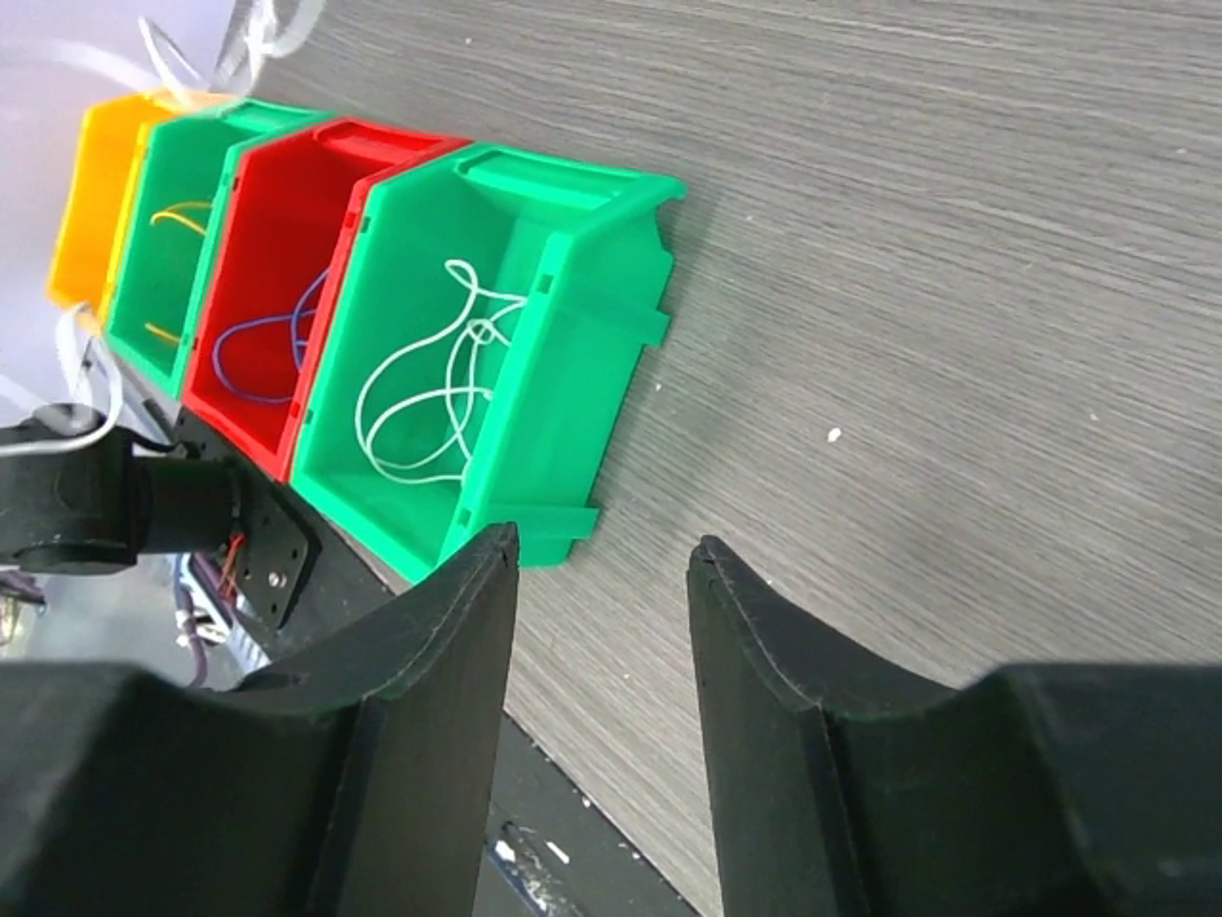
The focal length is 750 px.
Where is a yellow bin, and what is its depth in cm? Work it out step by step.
Position in the image: (117, 125)
Edge pixels: (63, 305), (138, 95)
Size in the image = sqrt((138 - 63)**2 + (305 - 95)**2) = 223 px
True size ~ 16.1 cm
Distance from the camera = focal length * true size / size in the image = 750 * 16.1 / 223 = 54.1 cm
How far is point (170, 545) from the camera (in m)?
0.458
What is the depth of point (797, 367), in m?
0.285
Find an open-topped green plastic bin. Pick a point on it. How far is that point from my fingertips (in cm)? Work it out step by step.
Where the fingertips would meet: pixel (599, 548), depth ~ 14.9 cm
Open-topped green plastic bin: pixel (455, 268), depth ~ 35.3 cm
Ahead = object depth - fingertip depth = 35.3 - 14.9 = 20.4 cm
Right of the fingertips ~ -7.2 cm
Down from the fingertips ~ -10.8 cm
Distance = sqrt(ahead**2 + right**2 + down**2) = sqrt(20.4**2 + (-7.2)**2 + (-10.8)**2) = 24.2 cm
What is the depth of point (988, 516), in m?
0.243
